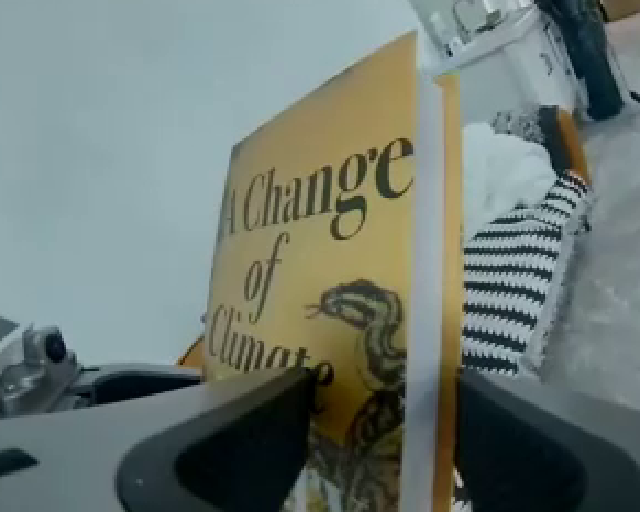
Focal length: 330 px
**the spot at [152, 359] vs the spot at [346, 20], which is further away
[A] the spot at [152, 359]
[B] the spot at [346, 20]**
B

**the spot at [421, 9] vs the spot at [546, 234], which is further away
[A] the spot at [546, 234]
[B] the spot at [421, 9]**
B

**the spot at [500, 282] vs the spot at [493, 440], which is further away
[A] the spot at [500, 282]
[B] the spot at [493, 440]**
A

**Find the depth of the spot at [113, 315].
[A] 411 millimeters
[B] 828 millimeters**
B

